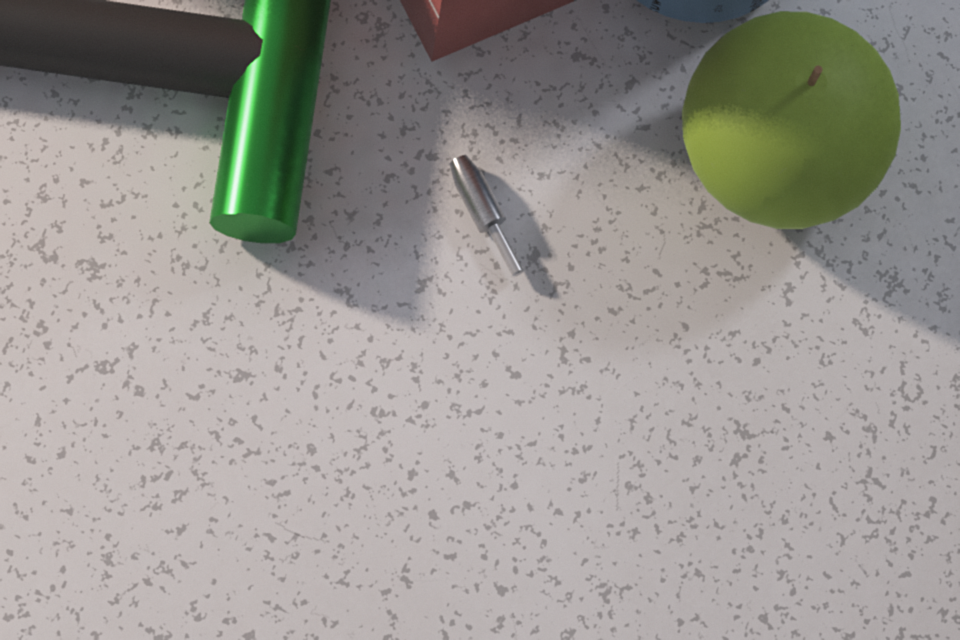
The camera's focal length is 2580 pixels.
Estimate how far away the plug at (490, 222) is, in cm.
82.7
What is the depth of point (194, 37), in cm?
79.8
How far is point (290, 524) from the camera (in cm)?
78.2
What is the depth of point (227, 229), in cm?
79.8
